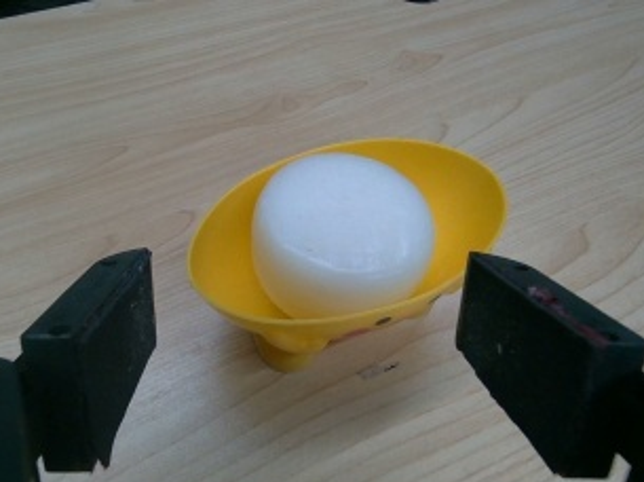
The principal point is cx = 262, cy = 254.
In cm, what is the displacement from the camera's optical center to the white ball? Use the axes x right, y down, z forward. [2.8, -0.7, 15.4]
